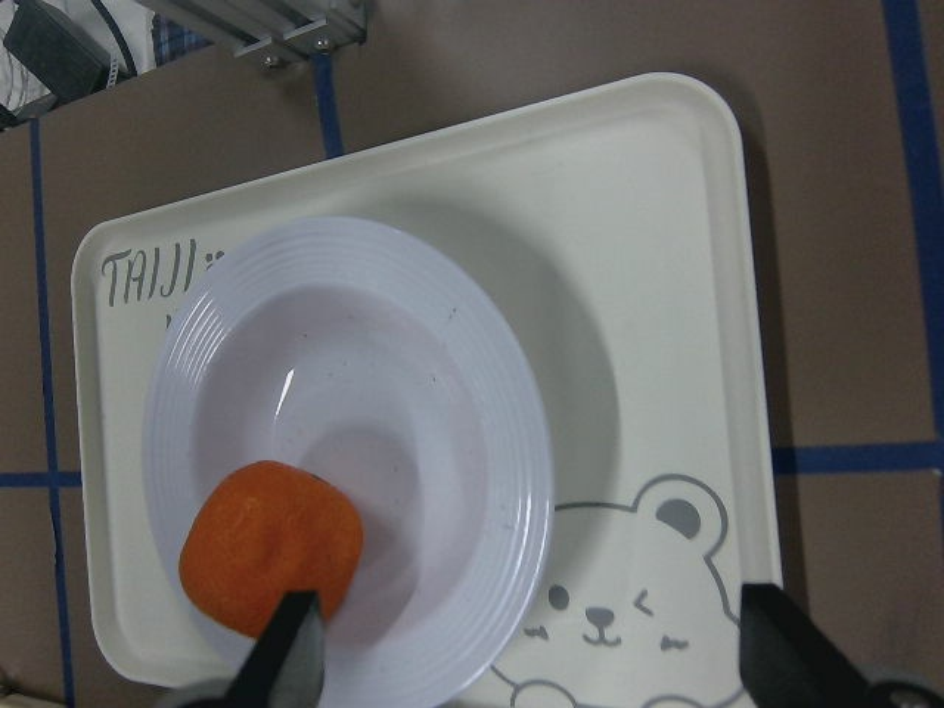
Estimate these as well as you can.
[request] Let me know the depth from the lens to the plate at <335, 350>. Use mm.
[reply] It's roughly 338 millimetres from the lens.
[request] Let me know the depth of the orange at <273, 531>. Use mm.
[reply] It's roughly 278 millimetres from the lens.
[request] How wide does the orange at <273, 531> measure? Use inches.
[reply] I'd put it at 2.8 inches.
